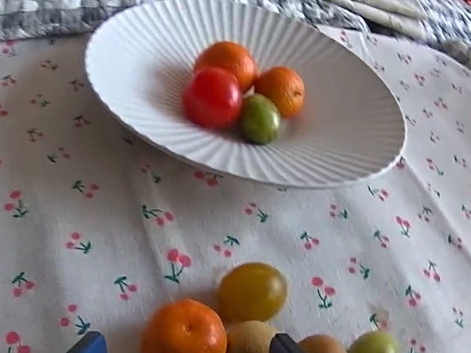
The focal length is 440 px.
Q: Grasp planning: width of the red tomato?
A: about 0.036 m
Q: How far back from the lens is the tan round fruit at (x=248, y=338)?
A: about 0.182 m
Q: From where this photo was taken, how far away is the red tomato?
A: about 0.252 m
